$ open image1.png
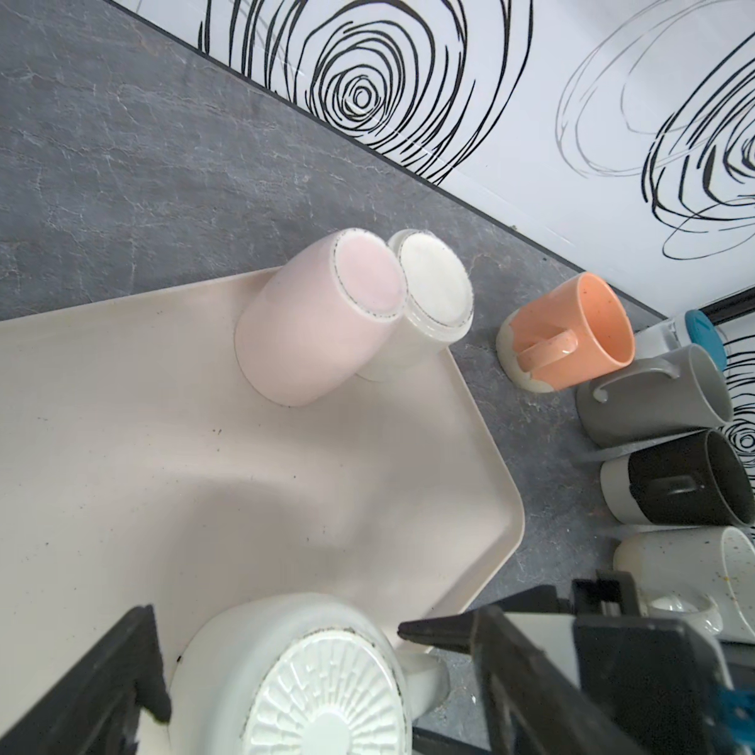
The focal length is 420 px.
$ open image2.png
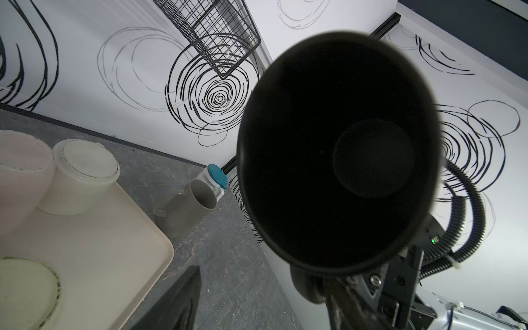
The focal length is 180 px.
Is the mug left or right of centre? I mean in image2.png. left
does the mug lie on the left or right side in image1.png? right
